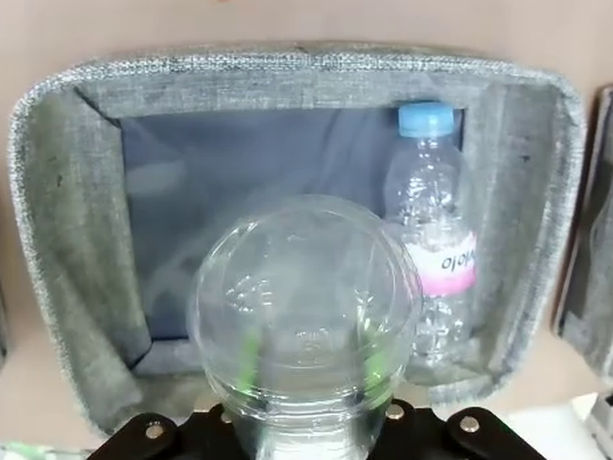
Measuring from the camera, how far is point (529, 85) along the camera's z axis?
25.2 centimetres

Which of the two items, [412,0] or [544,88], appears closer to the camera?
[544,88]

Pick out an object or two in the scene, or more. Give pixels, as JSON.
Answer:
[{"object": "cup", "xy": [302, 306]}]

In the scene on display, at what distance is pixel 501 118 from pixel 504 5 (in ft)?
0.25

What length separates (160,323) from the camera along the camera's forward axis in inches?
12.32

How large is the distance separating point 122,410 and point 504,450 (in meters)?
0.25

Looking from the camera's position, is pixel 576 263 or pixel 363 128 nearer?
pixel 363 128

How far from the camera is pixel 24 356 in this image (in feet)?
1.03

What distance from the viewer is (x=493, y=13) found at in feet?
0.91

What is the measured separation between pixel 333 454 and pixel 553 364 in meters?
0.40

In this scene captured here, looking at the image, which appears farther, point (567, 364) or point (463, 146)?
point (567, 364)

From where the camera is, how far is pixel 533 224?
0.28 m

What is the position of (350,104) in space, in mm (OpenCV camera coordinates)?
(26, -74, 278)

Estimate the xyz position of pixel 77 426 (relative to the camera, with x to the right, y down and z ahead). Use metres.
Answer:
(-0.188, 0.163, 0.346)

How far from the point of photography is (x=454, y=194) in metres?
0.27

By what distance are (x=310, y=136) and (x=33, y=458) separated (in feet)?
1.83

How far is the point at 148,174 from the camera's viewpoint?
27.4 centimetres

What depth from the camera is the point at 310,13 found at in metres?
0.26
